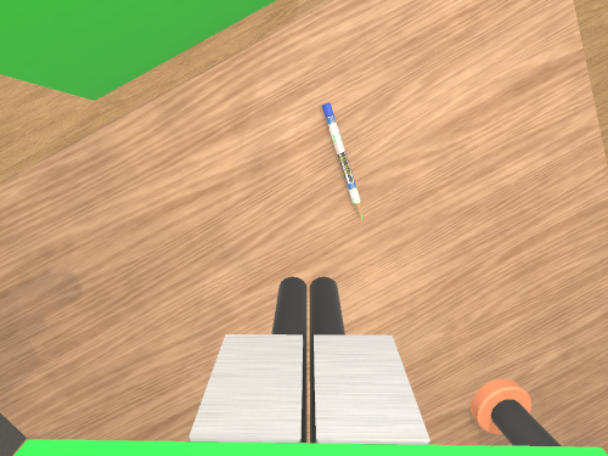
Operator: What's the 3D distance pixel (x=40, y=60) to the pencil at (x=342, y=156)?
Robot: 88.3 cm
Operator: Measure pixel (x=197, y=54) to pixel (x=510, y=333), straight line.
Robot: Just about 127.6 cm.
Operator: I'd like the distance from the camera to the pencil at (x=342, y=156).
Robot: The pencil at (x=342, y=156) sits about 35.9 cm away.
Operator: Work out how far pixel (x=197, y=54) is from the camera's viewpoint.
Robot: I'd say 114.0 cm.
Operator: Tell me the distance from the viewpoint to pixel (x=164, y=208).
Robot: Somewhere near 35.9 cm.
